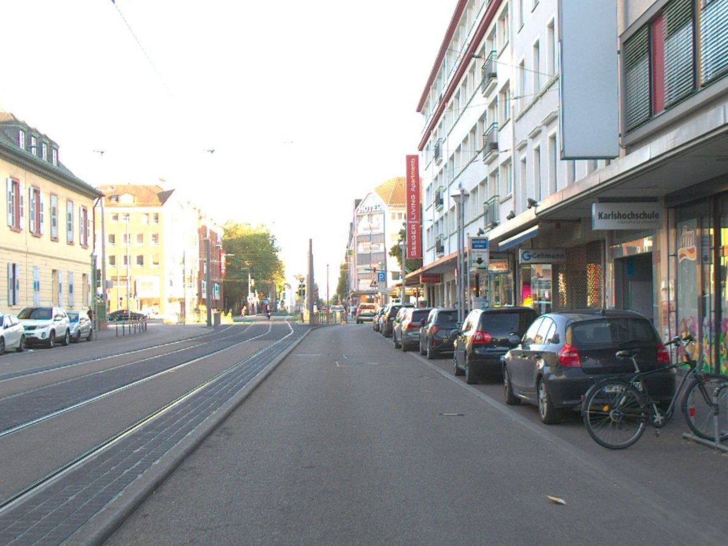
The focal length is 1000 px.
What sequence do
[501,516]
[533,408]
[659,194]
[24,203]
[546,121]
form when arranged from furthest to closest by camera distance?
1. [24,203]
2. [546,121]
3. [659,194]
4. [533,408]
5. [501,516]

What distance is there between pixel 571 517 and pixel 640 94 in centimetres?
1579

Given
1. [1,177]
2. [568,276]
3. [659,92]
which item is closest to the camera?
[659,92]

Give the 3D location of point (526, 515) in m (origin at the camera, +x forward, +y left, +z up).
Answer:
(7.45, -1.22, -1.73)

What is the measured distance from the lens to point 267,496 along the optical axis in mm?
8159

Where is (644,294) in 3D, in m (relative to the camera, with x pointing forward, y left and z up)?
(23.74, -6.66, -0.50)

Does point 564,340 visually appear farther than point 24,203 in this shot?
No

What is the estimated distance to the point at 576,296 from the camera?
27.5 m

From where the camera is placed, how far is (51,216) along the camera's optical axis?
57.4 meters

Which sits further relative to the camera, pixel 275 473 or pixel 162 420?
pixel 162 420

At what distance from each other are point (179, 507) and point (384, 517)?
1.62 meters

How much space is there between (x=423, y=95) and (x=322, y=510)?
64.9m

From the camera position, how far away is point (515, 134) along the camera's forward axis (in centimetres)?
3731

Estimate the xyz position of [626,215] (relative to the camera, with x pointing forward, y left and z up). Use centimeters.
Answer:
(1992, -522, 108)

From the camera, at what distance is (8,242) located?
1967 inches

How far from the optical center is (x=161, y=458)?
9.70m

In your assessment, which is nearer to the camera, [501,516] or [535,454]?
[501,516]

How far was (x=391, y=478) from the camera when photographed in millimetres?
9056

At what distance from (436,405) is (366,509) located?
28.0 feet

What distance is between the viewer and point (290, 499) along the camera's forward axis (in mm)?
7985

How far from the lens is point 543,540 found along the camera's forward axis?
6647 mm

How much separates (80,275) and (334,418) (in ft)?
173

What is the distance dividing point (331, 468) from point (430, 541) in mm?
3029
